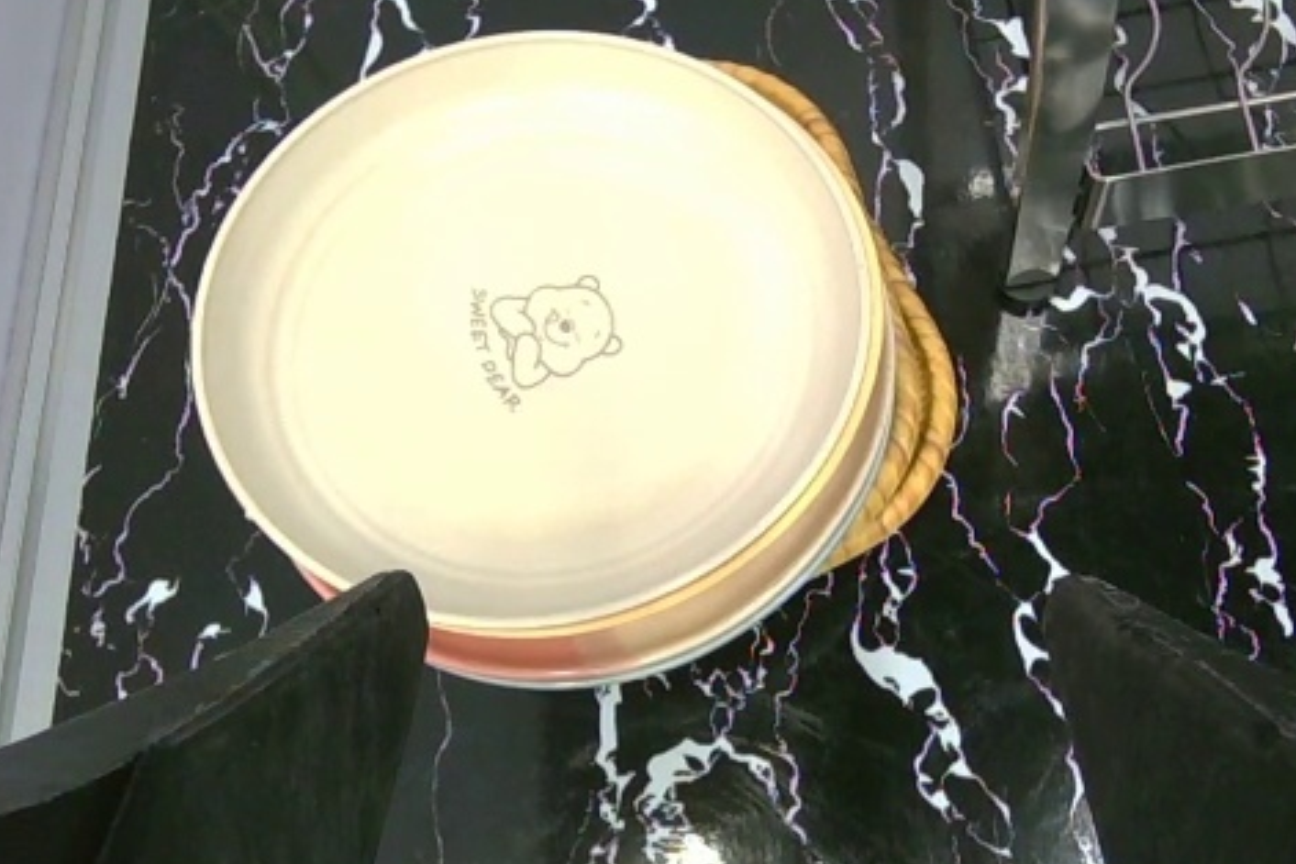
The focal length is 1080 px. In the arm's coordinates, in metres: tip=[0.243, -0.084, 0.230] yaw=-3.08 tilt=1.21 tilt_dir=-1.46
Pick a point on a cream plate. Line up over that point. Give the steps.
Cream plate: pixel (535, 337)
Where the gripper would land: (842, 748)
Gap right in the picture ≈ -0.088 m
Gap up in the picture ≈ 0.117 m
Picture right, in the arm's axes = (cos(yaw), sin(yaw)) = (cos(-3.08), sin(-3.08)) = (-0.998, -0.062)
Picture up, in the arm's axes = (-sin(yaw), cos(yaw)) = (0.062, -0.998)
Move = gap right × picture right + gap up × picture up = -0.088 × (-0.998, -0.062) + 0.117 × (0.062, -0.998) = (0.095, -0.111) m
Target = tip + move = (0.243, -0.084) + (0.095, -0.111) = (0.338, -0.195) m
Length of the move = √(0.095² + (-0.111)²) = 0.146 m
Lined up before the move (within 0.02 m)? 0.146 ≥ 0.02, so no
